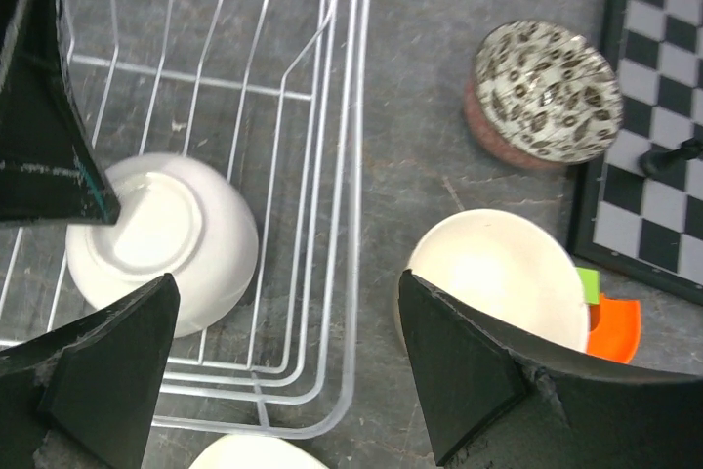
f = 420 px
Which one's closer to the fingers, the white bowl located at (484, 254) or the orange curved block?
the white bowl
